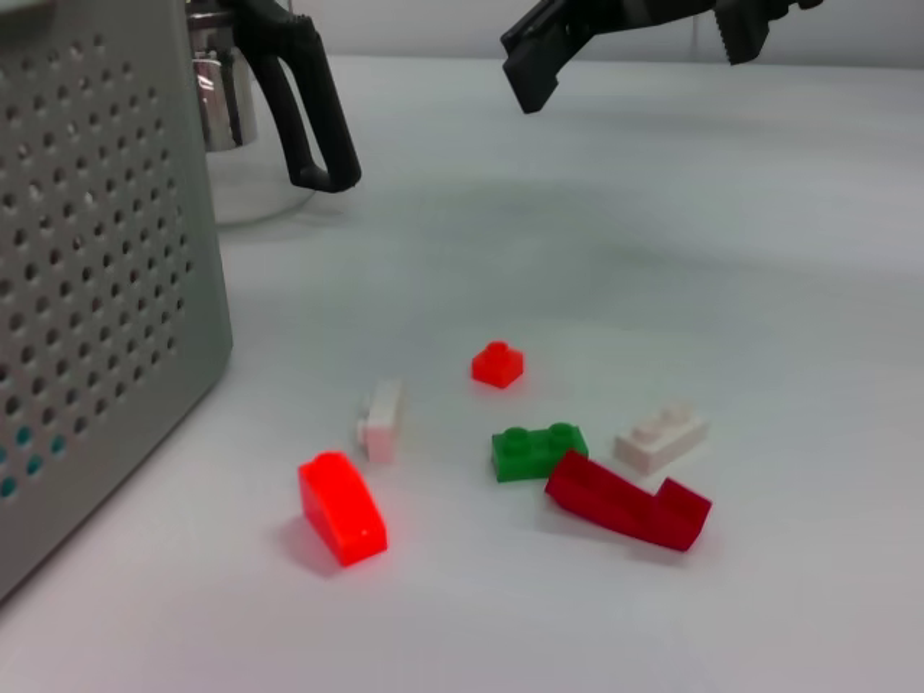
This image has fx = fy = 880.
**From the camera's view, to reach the small red block near (498,364), which way must the black handle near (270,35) travel horizontally?**
Right.

**Considering only width, is the small red block near (498,364) too wide to pass between fingers opened to 0.04 meters? Answer yes or no.**
No.

**Answer up or down. In the frame, which way is the black handle from the small red block near (498,364)?**
Up.

